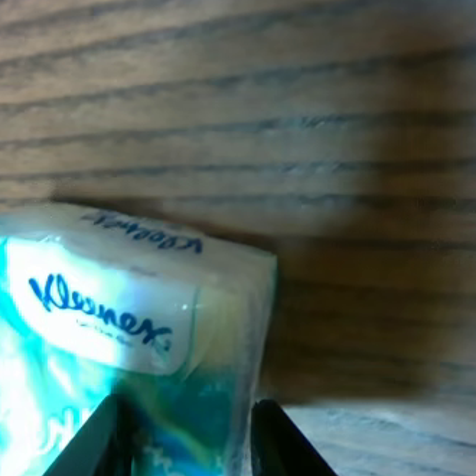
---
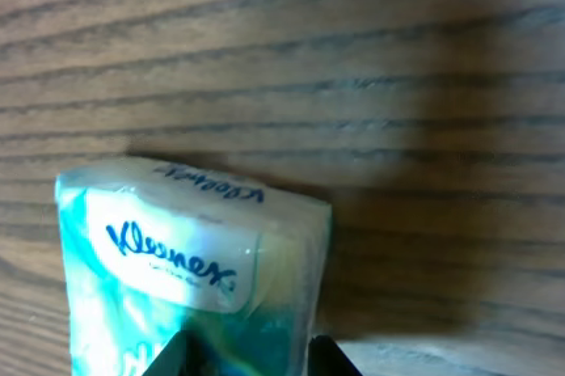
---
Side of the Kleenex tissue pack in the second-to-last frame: left.
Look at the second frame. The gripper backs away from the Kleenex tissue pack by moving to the right.
